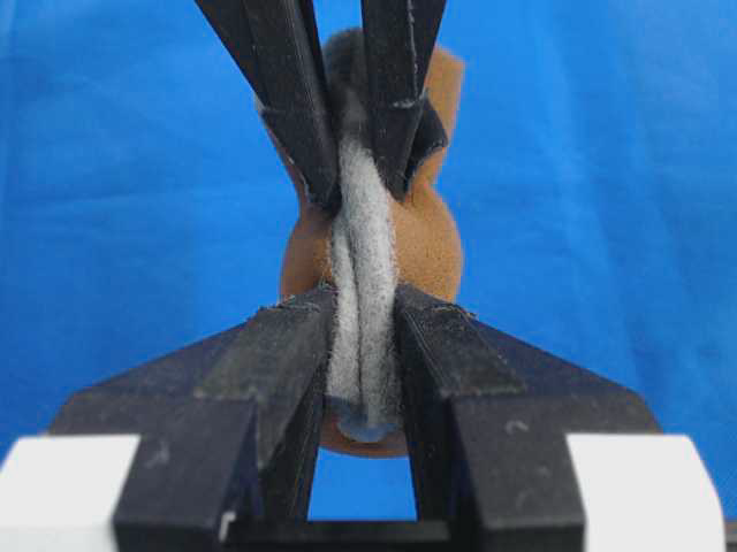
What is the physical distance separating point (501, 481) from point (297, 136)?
0.085 meters

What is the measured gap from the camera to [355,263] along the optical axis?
147 mm

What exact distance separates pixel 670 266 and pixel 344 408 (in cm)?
21.1

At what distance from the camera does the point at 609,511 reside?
0.066m

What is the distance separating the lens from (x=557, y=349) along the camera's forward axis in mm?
300

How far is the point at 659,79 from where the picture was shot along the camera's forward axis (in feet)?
1.106

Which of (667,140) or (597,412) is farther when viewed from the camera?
(667,140)

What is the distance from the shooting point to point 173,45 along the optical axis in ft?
1.240

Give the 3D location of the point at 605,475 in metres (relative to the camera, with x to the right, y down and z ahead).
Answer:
(0.024, 0.019, 0.070)

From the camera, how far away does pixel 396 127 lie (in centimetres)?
13.6

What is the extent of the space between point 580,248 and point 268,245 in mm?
137

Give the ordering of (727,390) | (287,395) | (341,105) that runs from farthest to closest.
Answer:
(727,390) → (341,105) → (287,395)

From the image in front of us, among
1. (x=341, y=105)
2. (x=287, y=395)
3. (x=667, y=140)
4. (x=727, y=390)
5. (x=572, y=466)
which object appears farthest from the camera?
(x=667, y=140)

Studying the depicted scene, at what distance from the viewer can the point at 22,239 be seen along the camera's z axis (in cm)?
34.8

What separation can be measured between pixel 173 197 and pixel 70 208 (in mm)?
51

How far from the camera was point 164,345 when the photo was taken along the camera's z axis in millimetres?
323

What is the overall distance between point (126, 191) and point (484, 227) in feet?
0.559

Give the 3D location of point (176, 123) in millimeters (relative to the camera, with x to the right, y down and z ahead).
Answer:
(-88, -73, 362)

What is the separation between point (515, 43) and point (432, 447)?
29.2 centimetres

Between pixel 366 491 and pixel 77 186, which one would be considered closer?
pixel 366 491

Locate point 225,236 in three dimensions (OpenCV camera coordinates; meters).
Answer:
(-0.060, -0.016, 0.337)

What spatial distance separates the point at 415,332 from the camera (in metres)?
0.120

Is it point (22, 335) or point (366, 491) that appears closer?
point (366, 491)
